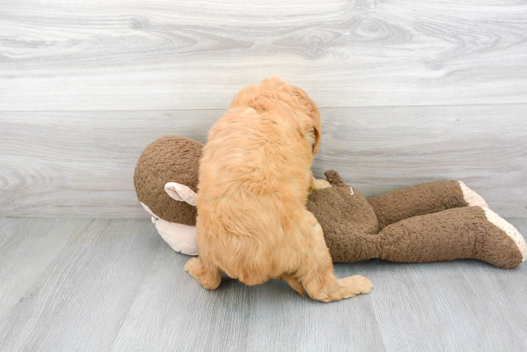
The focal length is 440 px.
Between the stuffed animal seen at [171, 189] and the golden puppy seen at [265, 196], the nearer to the camera turns out to be the golden puppy.
The golden puppy seen at [265, 196] is approximately 0.175 m in width.
